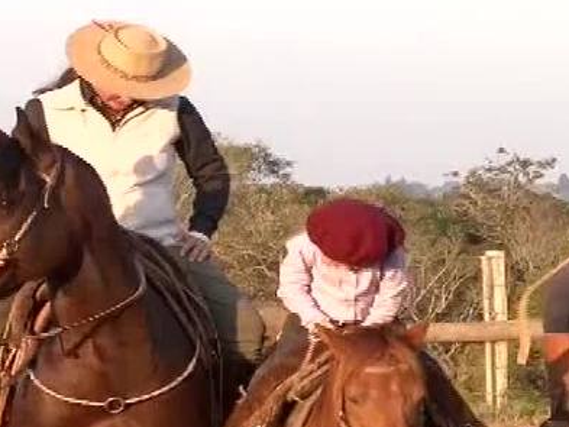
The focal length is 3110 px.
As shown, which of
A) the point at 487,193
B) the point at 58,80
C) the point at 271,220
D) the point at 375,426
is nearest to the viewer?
the point at 375,426

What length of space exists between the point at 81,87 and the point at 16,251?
7.81ft

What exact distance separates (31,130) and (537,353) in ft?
29.0

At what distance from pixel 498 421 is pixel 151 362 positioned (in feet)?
44.9

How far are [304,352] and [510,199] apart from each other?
114 ft

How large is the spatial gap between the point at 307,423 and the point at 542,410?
662 inches

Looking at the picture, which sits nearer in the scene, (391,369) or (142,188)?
(391,369)

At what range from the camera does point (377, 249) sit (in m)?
11.6

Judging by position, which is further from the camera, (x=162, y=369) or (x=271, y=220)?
(x=271, y=220)

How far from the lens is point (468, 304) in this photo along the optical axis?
3871 centimetres

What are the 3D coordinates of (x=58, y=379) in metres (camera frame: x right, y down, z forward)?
(-0.91, 0.67, 12.50)

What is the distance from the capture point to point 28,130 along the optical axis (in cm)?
1189

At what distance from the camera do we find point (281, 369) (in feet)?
39.0

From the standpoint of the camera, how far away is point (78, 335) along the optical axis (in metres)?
12.5

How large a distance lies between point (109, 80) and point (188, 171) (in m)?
0.95

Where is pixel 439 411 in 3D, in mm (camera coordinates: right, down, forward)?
(585, 750, 11753)

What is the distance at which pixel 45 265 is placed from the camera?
1185 cm

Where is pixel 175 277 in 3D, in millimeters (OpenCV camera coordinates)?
(-467, 274, 13412)

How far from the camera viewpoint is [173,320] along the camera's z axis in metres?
13.1

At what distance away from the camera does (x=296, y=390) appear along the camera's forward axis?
11.5m

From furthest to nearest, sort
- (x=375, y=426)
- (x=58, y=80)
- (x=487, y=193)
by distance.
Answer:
(x=487, y=193)
(x=58, y=80)
(x=375, y=426)

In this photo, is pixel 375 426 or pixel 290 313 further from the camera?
pixel 290 313

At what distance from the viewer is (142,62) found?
13.6m
